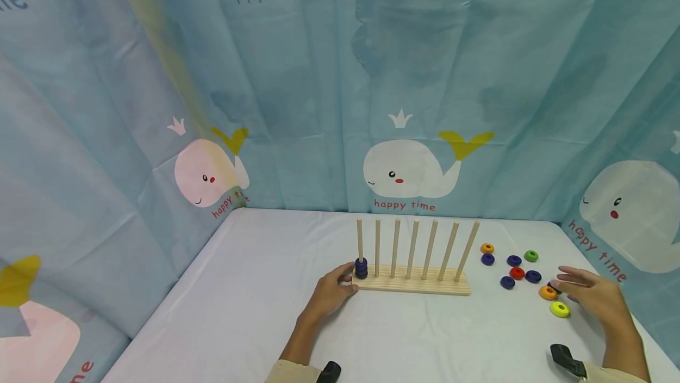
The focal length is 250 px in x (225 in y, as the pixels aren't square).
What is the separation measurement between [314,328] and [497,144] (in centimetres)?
59.4

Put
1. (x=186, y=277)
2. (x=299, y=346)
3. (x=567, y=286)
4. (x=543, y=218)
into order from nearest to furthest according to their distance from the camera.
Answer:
(x=299, y=346), (x=567, y=286), (x=186, y=277), (x=543, y=218)

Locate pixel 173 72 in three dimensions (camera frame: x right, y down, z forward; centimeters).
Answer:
(-37.7, -30.0, 58.0)

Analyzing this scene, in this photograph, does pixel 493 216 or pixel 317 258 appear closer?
pixel 317 258

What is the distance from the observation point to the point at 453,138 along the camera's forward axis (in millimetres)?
595

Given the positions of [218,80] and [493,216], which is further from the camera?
[493,216]

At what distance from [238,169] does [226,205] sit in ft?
0.520

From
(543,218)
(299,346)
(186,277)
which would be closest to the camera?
(299,346)

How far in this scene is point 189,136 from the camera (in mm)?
659

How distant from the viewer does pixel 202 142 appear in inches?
27.70

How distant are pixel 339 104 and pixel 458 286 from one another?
0.538m

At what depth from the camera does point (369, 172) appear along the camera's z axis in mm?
709

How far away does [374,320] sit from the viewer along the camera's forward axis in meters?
0.523

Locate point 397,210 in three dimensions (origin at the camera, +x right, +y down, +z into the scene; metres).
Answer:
(0.180, 0.065, 0.789)

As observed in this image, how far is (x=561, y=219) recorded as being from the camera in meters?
0.724

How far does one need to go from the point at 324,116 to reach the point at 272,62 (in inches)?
6.66

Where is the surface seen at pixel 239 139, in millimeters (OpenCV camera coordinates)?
(-264, -153, 671)

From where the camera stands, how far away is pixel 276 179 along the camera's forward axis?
76.0 centimetres

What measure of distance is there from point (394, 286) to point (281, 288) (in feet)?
0.872

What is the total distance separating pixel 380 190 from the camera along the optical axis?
2.436 ft

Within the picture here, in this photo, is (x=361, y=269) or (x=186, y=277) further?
(x=186, y=277)

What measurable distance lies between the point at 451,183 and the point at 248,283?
59.6 cm

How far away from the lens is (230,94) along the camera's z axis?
0.594m
